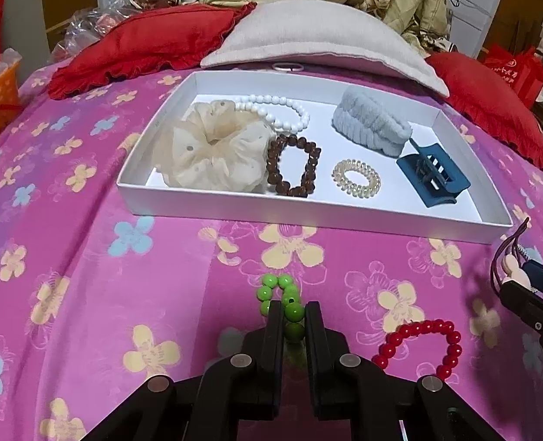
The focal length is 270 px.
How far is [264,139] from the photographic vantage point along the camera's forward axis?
208 mm

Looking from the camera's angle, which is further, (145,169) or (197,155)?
(145,169)

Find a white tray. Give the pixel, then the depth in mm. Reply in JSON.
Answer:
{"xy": [295, 217], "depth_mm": 184}

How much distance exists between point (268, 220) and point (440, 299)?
0.461ft

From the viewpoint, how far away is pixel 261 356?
0.077 meters

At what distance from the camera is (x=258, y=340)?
0.089 metres

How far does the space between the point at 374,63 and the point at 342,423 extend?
46.6 cm

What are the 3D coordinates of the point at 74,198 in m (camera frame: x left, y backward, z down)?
(0.183, -0.199, -0.025)

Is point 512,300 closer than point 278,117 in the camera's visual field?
Yes

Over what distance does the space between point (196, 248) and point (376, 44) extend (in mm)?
421

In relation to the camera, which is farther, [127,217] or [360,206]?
[127,217]

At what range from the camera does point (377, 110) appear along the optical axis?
0.228 metres

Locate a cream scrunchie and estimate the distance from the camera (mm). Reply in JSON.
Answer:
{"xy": [213, 151], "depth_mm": 191}

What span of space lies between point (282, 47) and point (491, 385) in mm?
480

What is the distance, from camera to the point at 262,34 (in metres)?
0.350

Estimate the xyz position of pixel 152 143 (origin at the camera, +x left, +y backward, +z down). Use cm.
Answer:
(10.8, -21.9, -7.1)

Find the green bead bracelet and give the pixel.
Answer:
[284, 299]

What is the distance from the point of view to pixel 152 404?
52 mm

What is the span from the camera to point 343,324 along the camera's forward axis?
0.491 ft

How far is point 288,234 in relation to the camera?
189 mm
